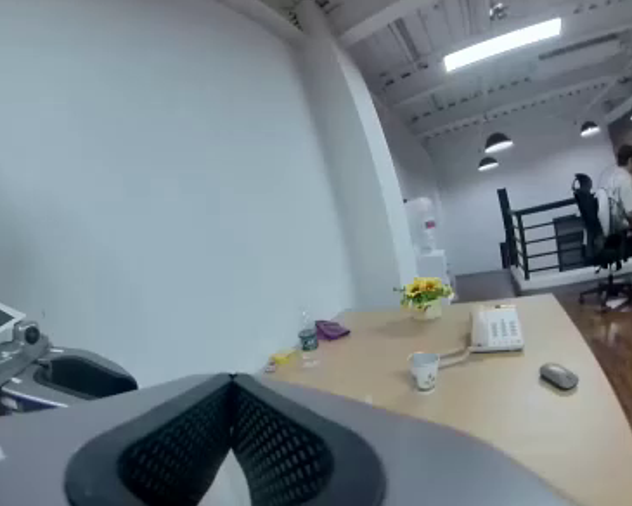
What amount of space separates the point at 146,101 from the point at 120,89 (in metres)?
0.095

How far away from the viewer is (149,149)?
2.152 ft

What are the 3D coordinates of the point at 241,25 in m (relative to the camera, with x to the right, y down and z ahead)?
(-0.339, -1.330, 1.189)

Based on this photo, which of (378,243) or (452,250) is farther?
(452,250)

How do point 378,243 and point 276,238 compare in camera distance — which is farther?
point 378,243

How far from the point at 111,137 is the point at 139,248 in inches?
13.52

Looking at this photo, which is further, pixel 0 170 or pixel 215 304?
pixel 215 304

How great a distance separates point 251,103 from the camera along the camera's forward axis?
1.120 m

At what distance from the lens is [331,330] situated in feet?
3.735

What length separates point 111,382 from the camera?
7.28 inches

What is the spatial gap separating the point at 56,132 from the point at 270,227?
0.839 meters

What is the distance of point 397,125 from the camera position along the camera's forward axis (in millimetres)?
4369

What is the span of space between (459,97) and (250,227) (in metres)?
5.143

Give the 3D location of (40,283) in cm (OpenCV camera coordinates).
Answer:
(-59.5, 7.3, 36.8)

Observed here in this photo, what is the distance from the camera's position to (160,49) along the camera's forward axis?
0.716 m

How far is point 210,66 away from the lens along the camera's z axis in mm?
926

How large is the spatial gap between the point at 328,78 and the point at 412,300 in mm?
1500

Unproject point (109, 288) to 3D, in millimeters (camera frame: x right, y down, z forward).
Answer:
(-506, 94, 514)

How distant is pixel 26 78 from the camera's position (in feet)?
1.080

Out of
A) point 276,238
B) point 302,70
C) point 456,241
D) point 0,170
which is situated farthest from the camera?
point 456,241

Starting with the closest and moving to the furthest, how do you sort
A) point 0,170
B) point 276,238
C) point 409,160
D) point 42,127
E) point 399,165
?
point 0,170 → point 42,127 → point 276,238 → point 399,165 → point 409,160

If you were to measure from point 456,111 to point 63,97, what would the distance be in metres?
5.785

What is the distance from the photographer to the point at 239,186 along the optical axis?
0.967 metres
